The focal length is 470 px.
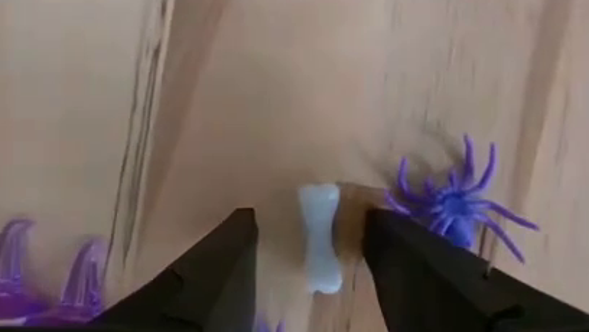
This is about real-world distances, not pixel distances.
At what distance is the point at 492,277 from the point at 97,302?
0.090m

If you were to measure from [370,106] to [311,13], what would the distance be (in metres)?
0.025

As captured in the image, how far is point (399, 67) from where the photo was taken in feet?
0.345

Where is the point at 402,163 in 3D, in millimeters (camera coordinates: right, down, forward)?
(24, -1, 108)

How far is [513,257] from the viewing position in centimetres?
11.0

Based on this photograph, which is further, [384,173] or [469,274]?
[384,173]

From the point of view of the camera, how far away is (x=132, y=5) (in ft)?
0.341

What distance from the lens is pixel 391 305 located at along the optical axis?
0.307 feet

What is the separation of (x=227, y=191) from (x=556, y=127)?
0.250ft

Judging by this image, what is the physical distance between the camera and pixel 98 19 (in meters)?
0.104

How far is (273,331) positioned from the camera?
4.47 inches

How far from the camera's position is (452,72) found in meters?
0.105

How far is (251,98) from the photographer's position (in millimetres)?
106

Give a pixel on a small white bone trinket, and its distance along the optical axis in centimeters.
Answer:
(318, 238), 11.0 centimeters

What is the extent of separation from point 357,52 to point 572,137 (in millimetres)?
52

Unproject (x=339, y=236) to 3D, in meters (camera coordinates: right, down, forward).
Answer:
(0.010, 0.016, 0.110)

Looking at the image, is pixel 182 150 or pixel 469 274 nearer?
pixel 469 274
